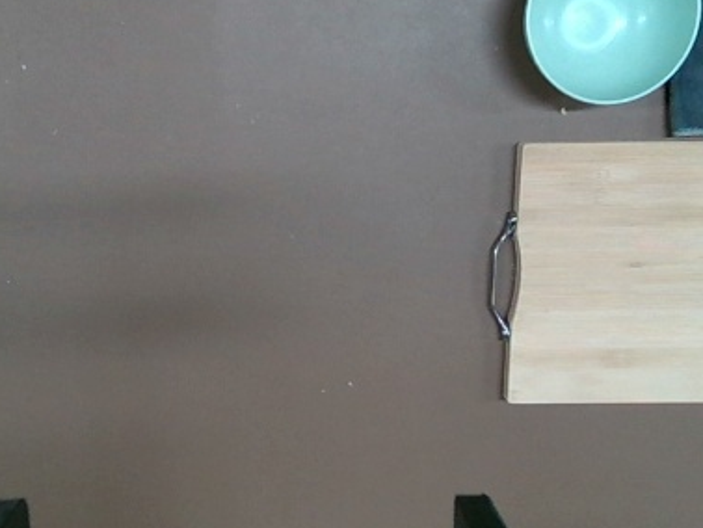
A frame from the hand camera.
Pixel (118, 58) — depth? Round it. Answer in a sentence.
Seen from the camera, pixel (118, 58) lies at a depth of 58 centimeters.
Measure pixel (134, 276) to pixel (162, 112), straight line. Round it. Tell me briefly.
Straight-line distance, pixel (134, 276) to pixel (162, 112): 15 centimeters.
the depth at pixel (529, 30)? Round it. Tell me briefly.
Pixel (529, 30) lies at roughly 56 centimeters from the camera.
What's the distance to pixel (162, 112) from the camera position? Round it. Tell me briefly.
The z-distance from the camera to pixel (162, 112) is 60 centimeters.
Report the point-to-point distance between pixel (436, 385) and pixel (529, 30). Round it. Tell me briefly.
Pixel (436, 385) and pixel (529, 30) are 32 centimeters apart.
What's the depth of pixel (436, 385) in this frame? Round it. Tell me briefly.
The camera's distance to pixel (436, 385) comes out to 67 centimeters.
